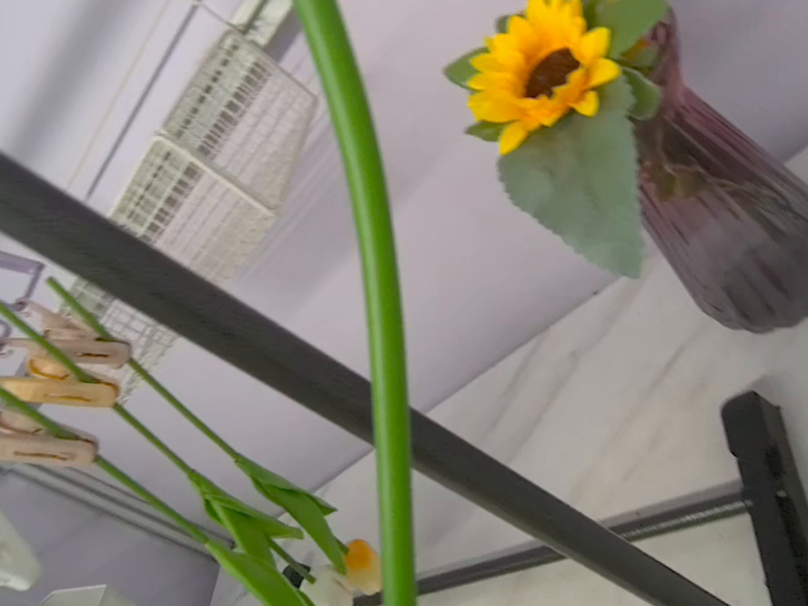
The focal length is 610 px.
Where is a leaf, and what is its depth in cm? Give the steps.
Position in the image: (569, 178)
Edge pixels: (503, 186), (636, 177)
Size in pixels = √((636 - 503)² + (186 - 177)²) = 133 px
Physical size ≈ 6.4 cm
Distance from the camera = focal length × physical size / size in pixels = 610 × 6.4 / 133 = 29.4 cm
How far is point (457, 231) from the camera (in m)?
0.596
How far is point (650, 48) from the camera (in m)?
0.310
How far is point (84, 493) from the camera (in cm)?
93.5
